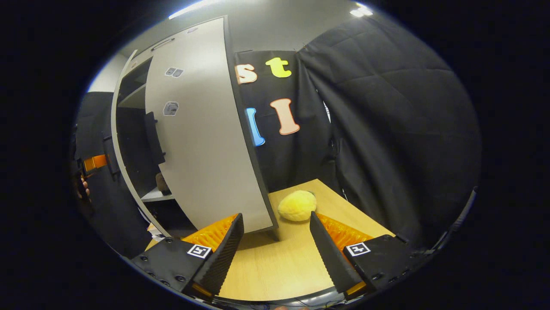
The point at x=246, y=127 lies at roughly 31 cm from the camera.
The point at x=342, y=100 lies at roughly 72 cm from the camera.
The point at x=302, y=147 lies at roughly 96 cm from the camera.
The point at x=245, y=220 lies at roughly 37 cm from the camera.
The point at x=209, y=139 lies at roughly 30 cm from the camera.
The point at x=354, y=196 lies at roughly 80 cm from the camera.
